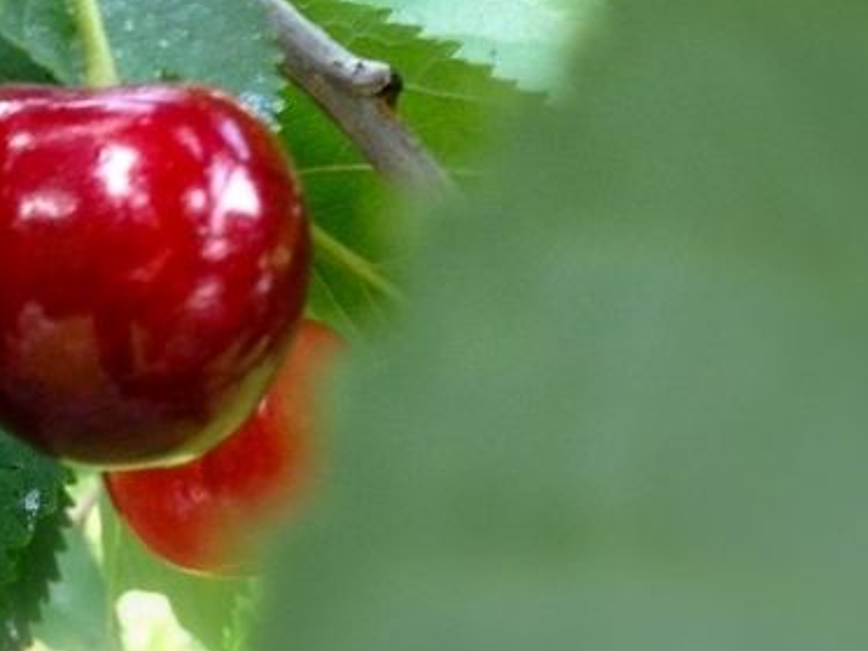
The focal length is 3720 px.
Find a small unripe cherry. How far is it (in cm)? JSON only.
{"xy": [234, 472], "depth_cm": 24.5}
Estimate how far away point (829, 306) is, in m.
0.135
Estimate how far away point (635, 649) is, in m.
0.128
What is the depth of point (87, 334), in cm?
20.0
